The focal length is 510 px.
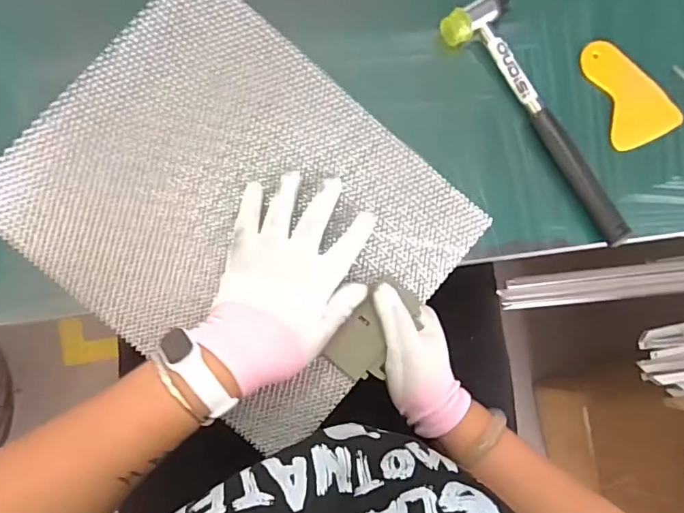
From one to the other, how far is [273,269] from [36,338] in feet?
2.906

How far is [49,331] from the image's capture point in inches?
42.21

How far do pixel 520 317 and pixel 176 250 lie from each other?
0.962m

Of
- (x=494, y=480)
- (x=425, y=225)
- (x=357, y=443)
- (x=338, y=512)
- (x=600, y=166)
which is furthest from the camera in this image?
(x=600, y=166)

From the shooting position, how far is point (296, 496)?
0.282 meters

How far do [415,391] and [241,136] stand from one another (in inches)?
10.11

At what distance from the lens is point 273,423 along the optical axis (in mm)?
414

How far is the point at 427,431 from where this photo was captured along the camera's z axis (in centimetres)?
42.3

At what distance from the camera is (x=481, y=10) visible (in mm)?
463

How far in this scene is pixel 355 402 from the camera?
1.884 feet

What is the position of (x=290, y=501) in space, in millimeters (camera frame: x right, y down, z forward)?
(-29, 140, 279)

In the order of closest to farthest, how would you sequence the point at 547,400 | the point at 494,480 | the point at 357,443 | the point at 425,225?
1. the point at 357,443
2. the point at 494,480
3. the point at 425,225
4. the point at 547,400

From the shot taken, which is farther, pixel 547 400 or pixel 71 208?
pixel 547 400

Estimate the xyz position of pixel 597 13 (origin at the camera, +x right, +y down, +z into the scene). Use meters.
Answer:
(0.339, -0.319, 0.723)

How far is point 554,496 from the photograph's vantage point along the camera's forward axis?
1.257 ft

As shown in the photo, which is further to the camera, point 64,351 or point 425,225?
point 64,351

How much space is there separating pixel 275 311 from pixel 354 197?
12.2 centimetres

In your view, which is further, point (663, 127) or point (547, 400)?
point (547, 400)

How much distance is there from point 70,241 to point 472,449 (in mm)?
365

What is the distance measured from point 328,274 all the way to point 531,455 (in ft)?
0.734

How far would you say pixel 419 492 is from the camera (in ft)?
0.905

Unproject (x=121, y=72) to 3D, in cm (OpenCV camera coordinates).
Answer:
(-17.9, -14.6, 43.7)

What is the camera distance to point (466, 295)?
2.125 feet
